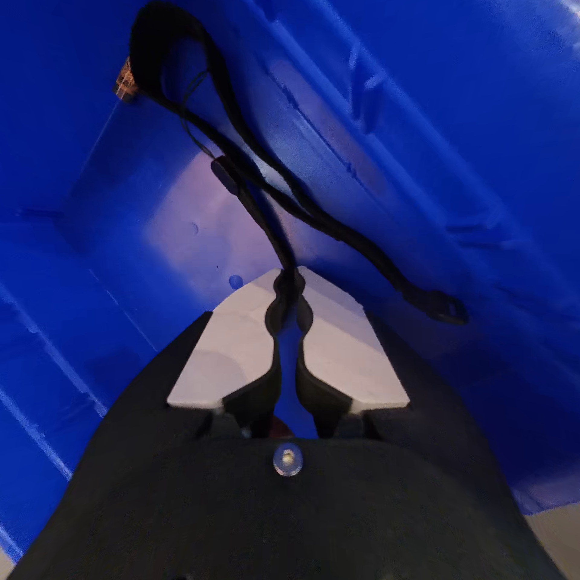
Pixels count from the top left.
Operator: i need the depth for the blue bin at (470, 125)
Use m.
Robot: 0.043 m
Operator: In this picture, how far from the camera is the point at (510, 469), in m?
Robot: 0.099 m
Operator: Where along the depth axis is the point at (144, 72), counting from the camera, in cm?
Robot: 12.9 cm
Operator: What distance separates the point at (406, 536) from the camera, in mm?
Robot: 40 mm
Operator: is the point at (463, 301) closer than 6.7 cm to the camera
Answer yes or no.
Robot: no
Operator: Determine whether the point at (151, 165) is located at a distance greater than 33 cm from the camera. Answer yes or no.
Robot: no
